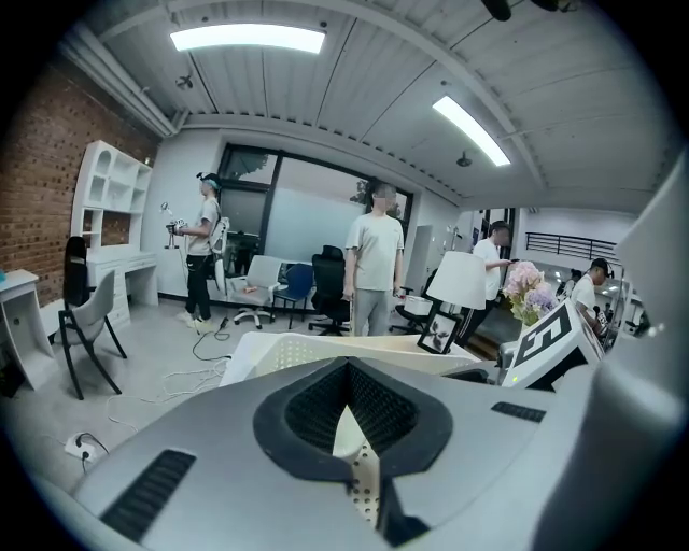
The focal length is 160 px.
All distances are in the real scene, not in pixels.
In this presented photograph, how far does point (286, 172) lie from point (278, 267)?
161.4cm

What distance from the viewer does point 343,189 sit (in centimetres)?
266.7

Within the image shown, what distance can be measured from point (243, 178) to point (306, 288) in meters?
2.068

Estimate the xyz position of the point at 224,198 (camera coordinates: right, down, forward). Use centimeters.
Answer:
(-191.7, -127.1, 210.8)

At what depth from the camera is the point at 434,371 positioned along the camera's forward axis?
0.799ft

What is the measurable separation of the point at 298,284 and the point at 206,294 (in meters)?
1.183

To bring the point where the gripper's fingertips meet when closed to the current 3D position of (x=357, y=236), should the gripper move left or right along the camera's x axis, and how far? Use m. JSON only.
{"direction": "right", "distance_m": 0.100}

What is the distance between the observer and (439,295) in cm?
49.2

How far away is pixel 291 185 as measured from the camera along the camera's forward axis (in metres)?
2.401

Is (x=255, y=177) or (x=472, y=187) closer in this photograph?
(x=255, y=177)

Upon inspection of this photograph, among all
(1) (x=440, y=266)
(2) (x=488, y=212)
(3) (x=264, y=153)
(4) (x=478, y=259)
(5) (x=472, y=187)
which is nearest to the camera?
(4) (x=478, y=259)

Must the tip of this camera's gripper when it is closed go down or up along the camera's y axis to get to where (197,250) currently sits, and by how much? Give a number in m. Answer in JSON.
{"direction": "up", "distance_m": 0.332}

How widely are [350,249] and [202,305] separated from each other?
66.98 inches

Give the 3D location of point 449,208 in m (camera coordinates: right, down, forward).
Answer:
(2.277, -1.519, 3.032)

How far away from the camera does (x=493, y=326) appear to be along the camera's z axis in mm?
2590

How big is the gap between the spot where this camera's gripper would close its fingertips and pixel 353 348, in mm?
144

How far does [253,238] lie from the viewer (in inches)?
93.84

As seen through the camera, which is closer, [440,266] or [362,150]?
[440,266]

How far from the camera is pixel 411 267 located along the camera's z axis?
288.1 cm

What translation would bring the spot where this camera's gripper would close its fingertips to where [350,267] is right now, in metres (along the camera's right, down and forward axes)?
(0.040, -0.140, 1.229)

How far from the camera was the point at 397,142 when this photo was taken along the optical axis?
196.3 cm

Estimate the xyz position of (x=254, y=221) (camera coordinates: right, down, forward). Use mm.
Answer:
(-1437, -910, 2339)

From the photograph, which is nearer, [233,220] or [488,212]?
[233,220]

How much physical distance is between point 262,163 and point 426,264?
3.210 metres

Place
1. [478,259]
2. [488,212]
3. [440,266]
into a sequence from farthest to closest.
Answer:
[488,212] → [440,266] → [478,259]

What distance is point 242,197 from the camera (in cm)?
219.4

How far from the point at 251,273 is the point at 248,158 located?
1.912 m
